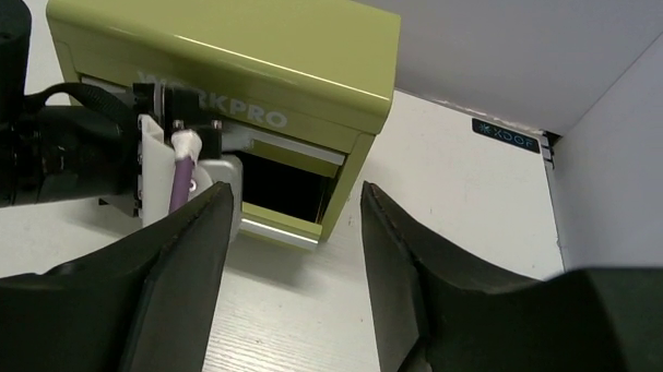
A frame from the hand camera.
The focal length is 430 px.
<question>Is the gripper going to be short of the chest at (237, 9) even after moving 40 cm in the direction it points?
A: Yes
B: No</question>
<answer>B: No</answer>
<question>L/R offset to the chest at (237, 9) from the tips?
A: 6 cm to the right
B: 6 cm to the left</question>
<answer>B: 6 cm to the left</answer>
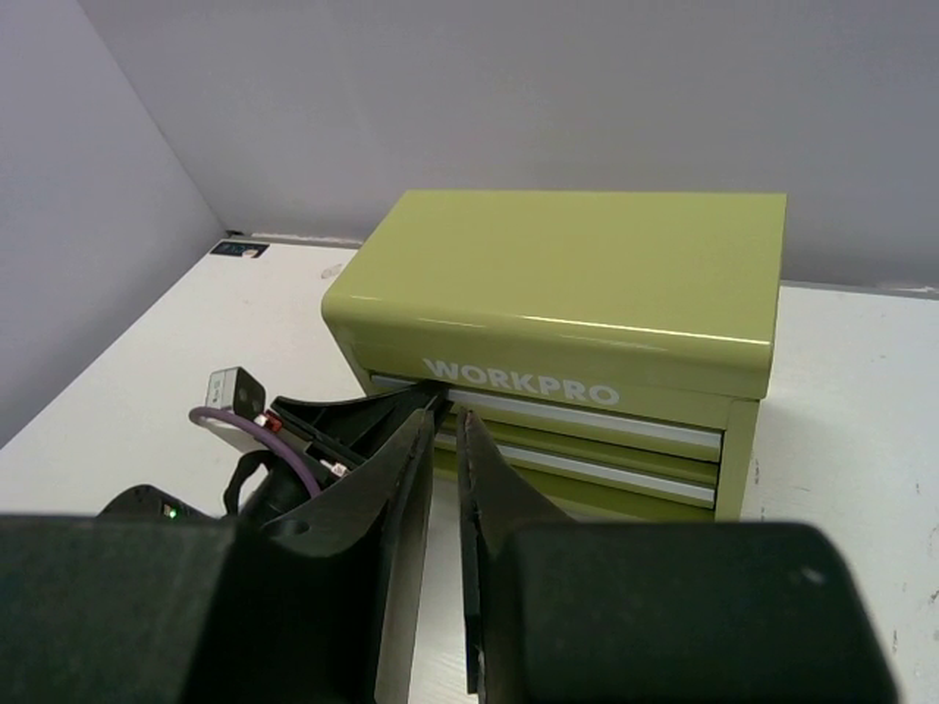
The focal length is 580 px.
<question>Is the gripper going to be short of the chest at (587, 294) even after moving 31 cm in the direction it points?
A: No
B: Yes</question>
<answer>A: No</answer>
<question>L/R offset to the chest at (587, 294) from the tips?
A: 7 cm to the left
B: 7 cm to the right</question>
<answer>B: 7 cm to the right</answer>
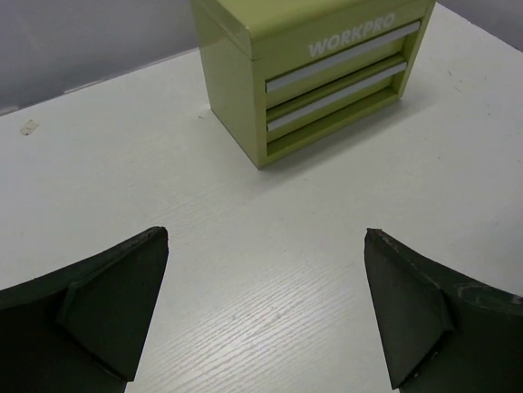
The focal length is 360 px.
<question>Is the gripper going to be short of the chest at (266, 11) even after moving 21 cm in the direction it points?
A: Yes
B: No</question>
<answer>A: Yes</answer>
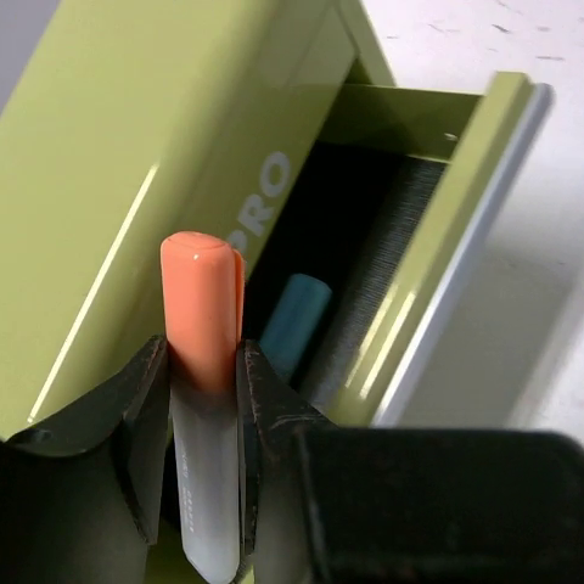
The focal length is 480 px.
<question>Is the gripper going to be short of the light blue marker even after moving 9 cm in the direction it points?
A: Yes
B: No</question>
<answer>B: No</answer>
